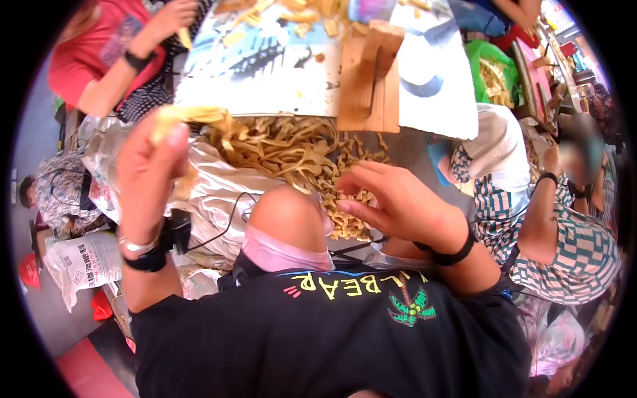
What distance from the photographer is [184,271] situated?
1.931ft

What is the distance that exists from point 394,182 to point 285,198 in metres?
0.200

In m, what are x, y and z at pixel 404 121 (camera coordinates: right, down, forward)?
(0.130, -0.132, 0.283)

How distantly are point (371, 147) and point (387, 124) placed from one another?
1.693 ft

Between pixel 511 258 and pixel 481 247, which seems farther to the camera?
pixel 511 258

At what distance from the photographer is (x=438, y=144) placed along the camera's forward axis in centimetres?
70.8

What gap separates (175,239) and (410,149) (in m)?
0.819

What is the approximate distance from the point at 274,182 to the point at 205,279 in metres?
0.418

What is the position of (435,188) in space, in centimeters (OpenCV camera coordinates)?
(48.5, -7.1, 76.9)

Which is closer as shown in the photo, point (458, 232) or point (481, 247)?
point (458, 232)

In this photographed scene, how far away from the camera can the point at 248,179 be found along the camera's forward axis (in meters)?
0.596

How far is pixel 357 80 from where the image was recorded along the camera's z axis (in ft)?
0.804

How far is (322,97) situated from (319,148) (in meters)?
0.426

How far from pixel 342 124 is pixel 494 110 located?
16.40 inches

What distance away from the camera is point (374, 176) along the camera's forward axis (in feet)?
0.693

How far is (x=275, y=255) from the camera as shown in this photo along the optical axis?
326mm

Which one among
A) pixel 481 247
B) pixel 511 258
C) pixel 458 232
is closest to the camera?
pixel 458 232

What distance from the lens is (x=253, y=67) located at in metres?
0.280

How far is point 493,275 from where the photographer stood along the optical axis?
208mm

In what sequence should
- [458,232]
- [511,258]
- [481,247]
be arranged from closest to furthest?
[458,232]
[481,247]
[511,258]

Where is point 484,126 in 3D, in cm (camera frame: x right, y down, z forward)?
(39.3, -18.9, 34.3)

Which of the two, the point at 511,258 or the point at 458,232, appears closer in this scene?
the point at 458,232

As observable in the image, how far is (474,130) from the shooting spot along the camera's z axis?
27.5 centimetres
